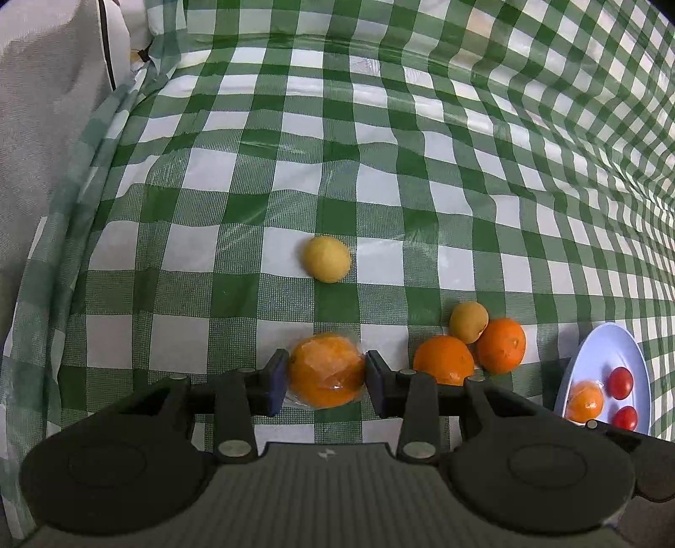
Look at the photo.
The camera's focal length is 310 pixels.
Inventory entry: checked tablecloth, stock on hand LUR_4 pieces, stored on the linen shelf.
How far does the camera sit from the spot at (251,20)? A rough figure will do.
~233 mm.
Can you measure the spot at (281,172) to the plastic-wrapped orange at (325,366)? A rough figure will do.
~137 mm.
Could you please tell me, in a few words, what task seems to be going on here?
Picking up fruit
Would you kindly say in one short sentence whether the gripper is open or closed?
The gripper is closed around an orange fruit.
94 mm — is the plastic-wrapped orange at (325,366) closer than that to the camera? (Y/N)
N.
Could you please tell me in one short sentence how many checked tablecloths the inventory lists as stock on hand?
The inventory lists LUR_4 pieces in stock.
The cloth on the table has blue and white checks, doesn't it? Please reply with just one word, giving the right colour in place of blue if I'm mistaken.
Green
